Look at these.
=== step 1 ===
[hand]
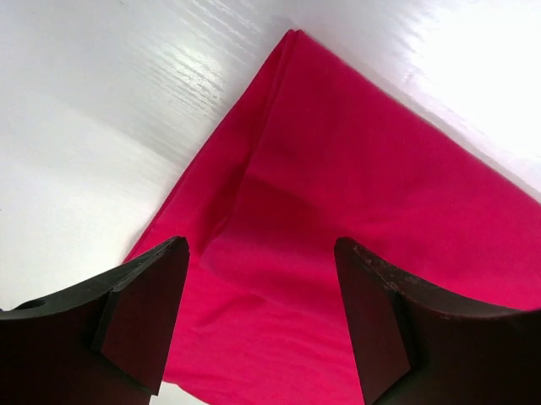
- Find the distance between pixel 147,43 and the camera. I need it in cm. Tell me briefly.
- Roughly 13.3 cm.
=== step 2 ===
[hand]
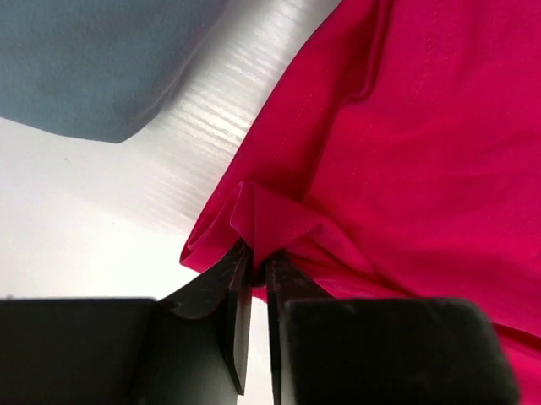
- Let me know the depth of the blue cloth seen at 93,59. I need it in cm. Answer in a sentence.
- That's 10.0 cm.
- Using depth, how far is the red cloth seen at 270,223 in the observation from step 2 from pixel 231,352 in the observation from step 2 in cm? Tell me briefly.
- Roughly 5.6 cm.
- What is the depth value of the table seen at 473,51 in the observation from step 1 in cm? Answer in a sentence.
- It's about 12.1 cm away.
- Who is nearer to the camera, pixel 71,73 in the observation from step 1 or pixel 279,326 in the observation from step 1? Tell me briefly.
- pixel 71,73 in the observation from step 1
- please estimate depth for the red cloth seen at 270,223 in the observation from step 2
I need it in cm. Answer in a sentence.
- It's about 13.0 cm away.
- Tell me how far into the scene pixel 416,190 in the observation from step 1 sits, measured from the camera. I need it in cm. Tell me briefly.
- Maybe 15.6 cm.
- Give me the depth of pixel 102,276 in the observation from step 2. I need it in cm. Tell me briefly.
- Roughly 21.2 cm from the viewpoint.
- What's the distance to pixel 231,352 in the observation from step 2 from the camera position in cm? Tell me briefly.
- 8.4 cm from the camera.
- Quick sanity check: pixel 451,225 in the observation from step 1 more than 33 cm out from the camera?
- No.
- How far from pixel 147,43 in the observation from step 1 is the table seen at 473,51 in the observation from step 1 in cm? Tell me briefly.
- Roughly 12.6 cm.
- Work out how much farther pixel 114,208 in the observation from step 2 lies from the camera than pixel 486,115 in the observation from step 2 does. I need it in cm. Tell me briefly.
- Roughly 5.7 cm.
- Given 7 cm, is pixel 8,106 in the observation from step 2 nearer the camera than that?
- No.
